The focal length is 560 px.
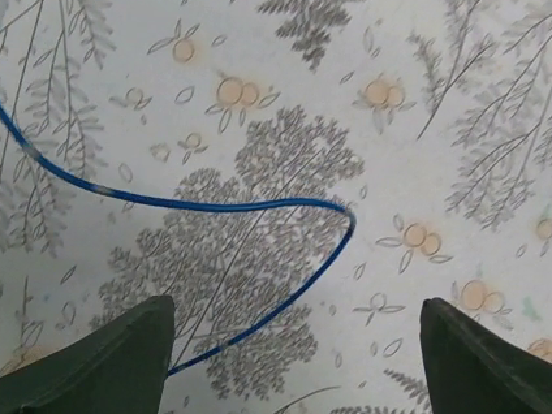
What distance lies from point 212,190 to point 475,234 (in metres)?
0.112

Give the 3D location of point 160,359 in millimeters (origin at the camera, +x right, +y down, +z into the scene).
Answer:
(-28, 38, 137)

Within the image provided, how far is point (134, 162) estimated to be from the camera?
0.227 m

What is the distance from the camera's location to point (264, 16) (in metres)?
0.230

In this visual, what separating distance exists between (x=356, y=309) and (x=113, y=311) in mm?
99

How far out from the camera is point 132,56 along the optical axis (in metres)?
0.227

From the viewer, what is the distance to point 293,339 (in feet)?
0.755

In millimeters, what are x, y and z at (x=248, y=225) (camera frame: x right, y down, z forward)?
(-11, 8, 229)

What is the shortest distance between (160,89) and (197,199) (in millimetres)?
46

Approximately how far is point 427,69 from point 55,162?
0.509ft

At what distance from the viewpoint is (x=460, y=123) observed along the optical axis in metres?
0.234

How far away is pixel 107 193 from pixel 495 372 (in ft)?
0.569

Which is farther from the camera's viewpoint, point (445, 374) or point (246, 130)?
point (246, 130)

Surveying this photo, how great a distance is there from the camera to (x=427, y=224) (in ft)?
0.766

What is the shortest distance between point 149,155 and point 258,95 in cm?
5.0

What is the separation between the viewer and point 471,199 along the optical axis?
0.234m

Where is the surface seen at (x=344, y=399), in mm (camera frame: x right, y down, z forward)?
(29, 81, 231)

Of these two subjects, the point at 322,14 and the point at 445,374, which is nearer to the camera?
the point at 445,374

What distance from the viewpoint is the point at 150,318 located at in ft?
0.419

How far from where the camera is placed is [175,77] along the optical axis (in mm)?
228
